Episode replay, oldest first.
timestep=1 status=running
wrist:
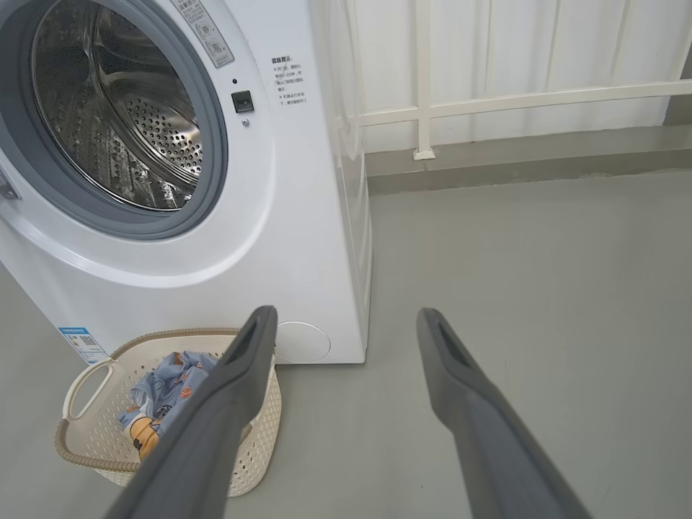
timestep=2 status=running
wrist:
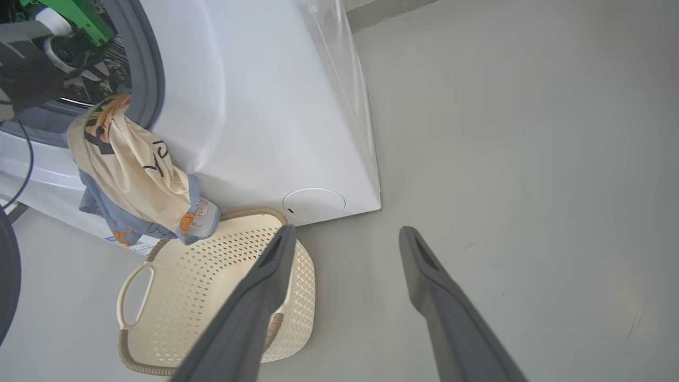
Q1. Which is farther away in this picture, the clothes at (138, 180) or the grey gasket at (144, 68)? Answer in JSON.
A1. {"estimate": "clothes"}

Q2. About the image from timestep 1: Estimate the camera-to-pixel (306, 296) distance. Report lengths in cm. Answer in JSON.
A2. {"estimate_cm": 52.0}

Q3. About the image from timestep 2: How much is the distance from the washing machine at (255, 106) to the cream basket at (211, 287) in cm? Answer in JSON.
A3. {"estimate_cm": 38.2}

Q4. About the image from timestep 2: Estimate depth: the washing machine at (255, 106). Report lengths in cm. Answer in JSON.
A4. {"estimate_cm": 27.8}

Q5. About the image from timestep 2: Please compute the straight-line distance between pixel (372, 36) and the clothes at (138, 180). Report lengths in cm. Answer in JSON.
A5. {"estimate_cm": 79.8}

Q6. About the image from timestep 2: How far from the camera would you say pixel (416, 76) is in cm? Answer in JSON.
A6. {"estimate_cm": 65.4}

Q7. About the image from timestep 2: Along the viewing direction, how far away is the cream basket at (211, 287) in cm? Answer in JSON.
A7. {"estimate_cm": 49.8}

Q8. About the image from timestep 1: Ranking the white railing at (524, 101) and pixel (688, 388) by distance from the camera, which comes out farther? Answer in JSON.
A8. {"estimate": "white railing at (524, 101)"}

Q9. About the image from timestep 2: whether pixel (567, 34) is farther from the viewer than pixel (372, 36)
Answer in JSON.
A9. {"estimate": false}

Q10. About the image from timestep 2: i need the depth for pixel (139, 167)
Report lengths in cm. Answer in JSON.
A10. {"estimate_cm": 31.5}

